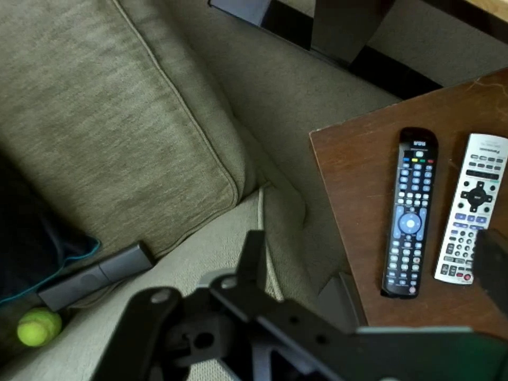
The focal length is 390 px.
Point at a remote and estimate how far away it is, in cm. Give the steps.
Location: (488, 150)
Opposite edges: (452, 283), (491, 134)
Size in the image = √((491 − 452)² + (283 − 134)²) = 154 px
Real size ≈ 19.3 cm
Distance from the camera = focal length × real size / size in the image = 390 × 19.3 / 154 = 48.9 cm
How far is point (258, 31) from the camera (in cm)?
104.5
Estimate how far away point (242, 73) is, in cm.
106.4
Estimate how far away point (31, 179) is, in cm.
62.8
